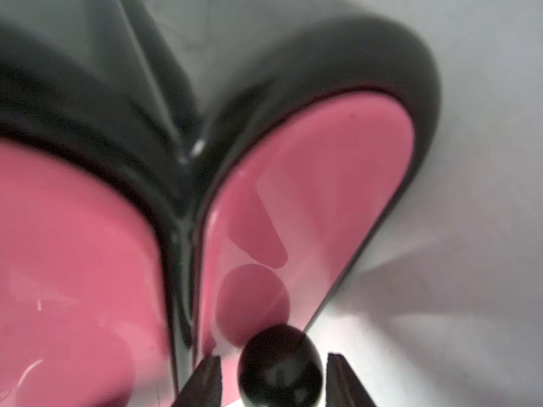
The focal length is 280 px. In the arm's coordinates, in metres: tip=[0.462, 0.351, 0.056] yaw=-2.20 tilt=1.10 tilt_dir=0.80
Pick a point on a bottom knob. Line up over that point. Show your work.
Bottom knob: pixel (279, 386)
Spot straight below the gripper: (276, 369)
Gap right in the picture ≈ 0.007 m
Gap up in the picture ≈ 0.003 m
Picture right, in the arm's axes = (cos(yaw), sin(yaw)) = (cos(-2.20), sin(-2.20)) = (-0.589, -0.808)
Picture up, in the arm's axes = (-sin(yaw), cos(yaw)) = (0.808, -0.589)
Move = gap right * picture right + gap up * picture up = 0.007 * (-0.589, -0.808) + 0.003 * (0.808, -0.589) = (-0.002, -0.007) m
Goal = tip + move = (0.462, 0.351) + (-0.002, -0.007) = (0.460, 0.344) m
Distance to move = sqrt((-0.002)^2 + (-0.007)^2) = 0.007 m
Lined up before moving (within 0.02 m)? 0.007 < 0.02, so yes
